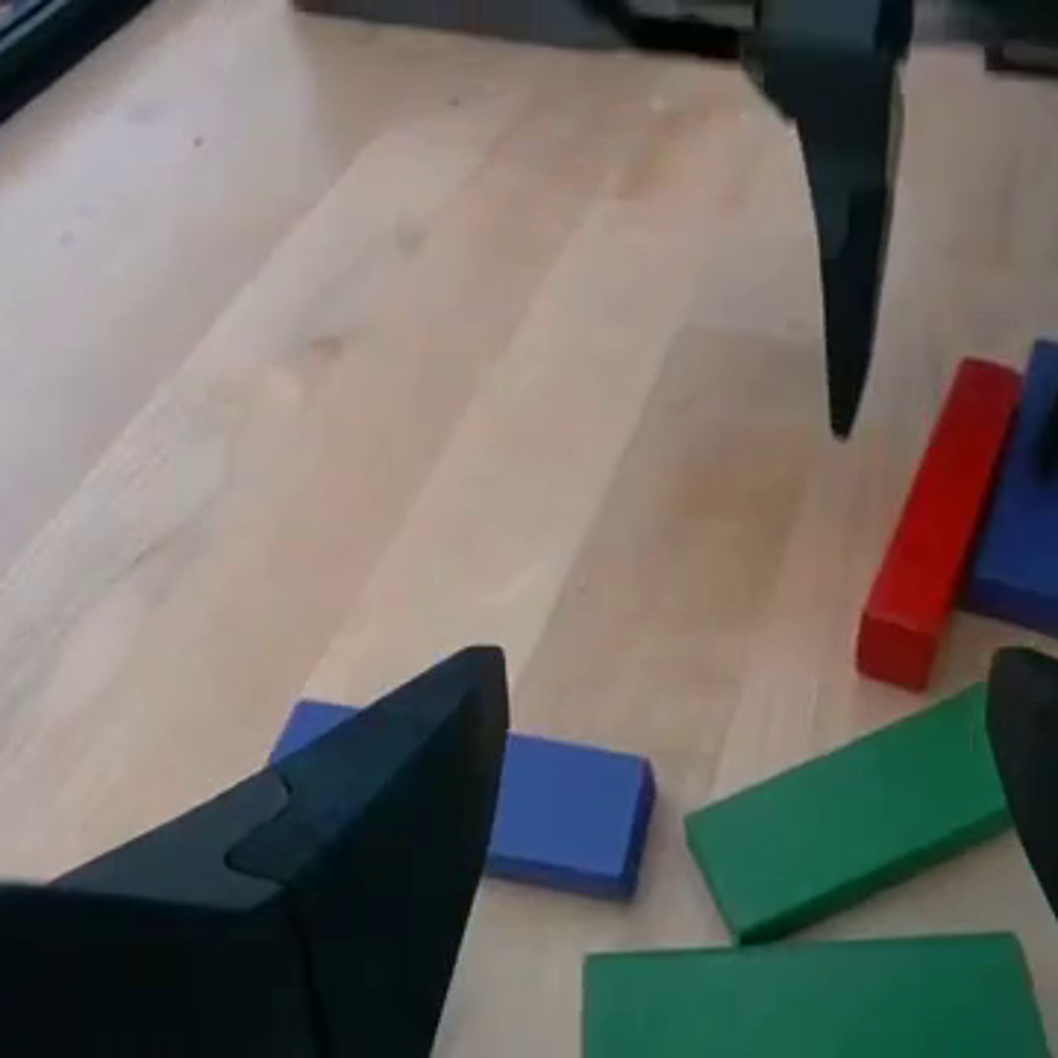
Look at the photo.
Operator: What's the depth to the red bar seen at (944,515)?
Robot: 8 inches
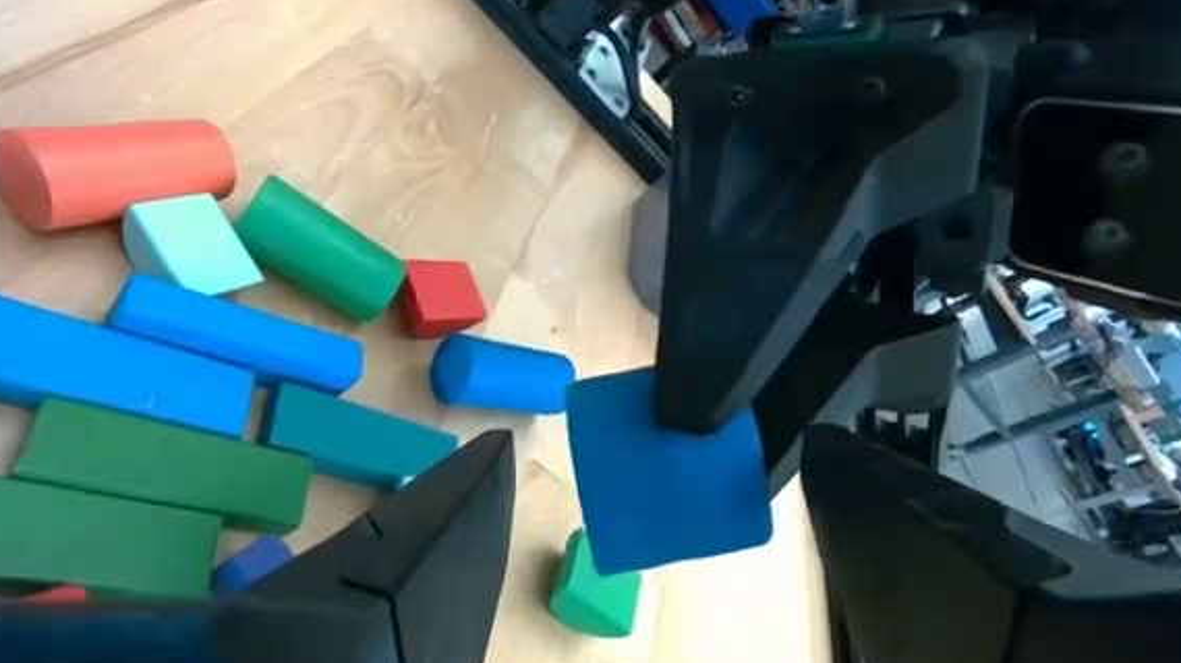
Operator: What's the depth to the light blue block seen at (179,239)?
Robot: 9 inches
